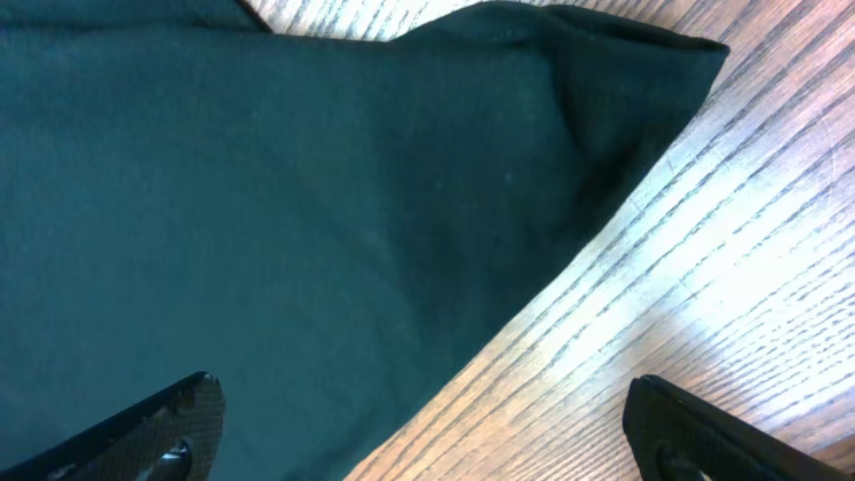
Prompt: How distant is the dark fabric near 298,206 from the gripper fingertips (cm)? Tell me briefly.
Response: I estimate 12.1 centimeters.

